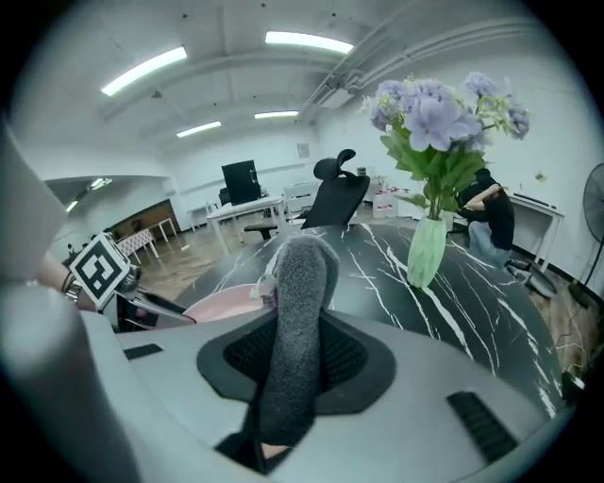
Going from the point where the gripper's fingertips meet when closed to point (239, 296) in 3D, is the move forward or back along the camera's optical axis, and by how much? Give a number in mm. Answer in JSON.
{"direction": "forward", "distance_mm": 131}

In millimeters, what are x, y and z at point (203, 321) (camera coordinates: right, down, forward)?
(-177, 148, 203)

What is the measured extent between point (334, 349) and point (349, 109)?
186.21 inches

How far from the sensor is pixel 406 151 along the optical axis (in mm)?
111

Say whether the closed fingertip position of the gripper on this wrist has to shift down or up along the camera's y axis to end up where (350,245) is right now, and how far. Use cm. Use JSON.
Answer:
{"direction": "up", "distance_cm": 3.3}

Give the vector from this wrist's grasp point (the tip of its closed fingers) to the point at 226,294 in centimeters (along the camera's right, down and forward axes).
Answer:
(-13.4, 5.1, 12.8)

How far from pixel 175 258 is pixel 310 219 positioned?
3.195m

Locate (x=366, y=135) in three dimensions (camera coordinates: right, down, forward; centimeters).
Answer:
(155.7, -251.4, 283.7)

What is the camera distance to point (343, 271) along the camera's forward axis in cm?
29.8

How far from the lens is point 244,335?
2.44 inches

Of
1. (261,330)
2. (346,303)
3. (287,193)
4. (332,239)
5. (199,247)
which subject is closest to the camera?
(261,330)

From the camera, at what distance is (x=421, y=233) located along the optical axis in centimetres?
18.0

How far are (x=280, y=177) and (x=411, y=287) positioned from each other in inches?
212.00

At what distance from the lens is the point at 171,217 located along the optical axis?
4186mm

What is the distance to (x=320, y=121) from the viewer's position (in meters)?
4.327

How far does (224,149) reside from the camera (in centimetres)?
402.1

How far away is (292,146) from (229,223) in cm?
349.3

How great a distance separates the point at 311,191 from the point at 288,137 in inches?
173.42

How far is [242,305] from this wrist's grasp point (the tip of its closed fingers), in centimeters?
17.7

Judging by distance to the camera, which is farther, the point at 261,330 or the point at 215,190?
the point at 215,190

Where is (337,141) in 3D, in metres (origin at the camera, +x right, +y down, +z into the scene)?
(1.101, -3.062, 3.927)

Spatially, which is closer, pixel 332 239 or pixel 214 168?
pixel 332 239

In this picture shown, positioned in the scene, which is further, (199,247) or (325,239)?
(199,247)

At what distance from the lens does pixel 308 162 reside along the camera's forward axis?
5050 millimetres

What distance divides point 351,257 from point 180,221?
243.80 inches

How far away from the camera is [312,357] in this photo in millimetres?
85

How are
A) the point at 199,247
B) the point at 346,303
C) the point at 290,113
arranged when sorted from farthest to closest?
the point at 290,113
the point at 199,247
the point at 346,303
